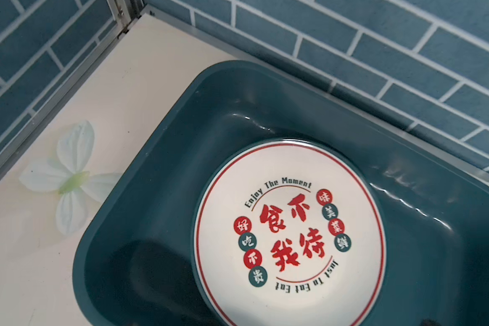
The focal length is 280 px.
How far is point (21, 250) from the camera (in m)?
0.27
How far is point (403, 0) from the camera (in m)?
0.27
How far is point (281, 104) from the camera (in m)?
0.31
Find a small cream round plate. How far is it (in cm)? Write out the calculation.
Pixel: (289, 246)
Opposite edges: (195, 227), (384, 266)
Size in pixels = sqrt((384 - 195)^2 + (266 - 227)^2) = 193 px
True size ≈ 18.9 cm
Depth = focal length * true size / size in pixels = 280 * 18.9 / 193 = 27.4 cm
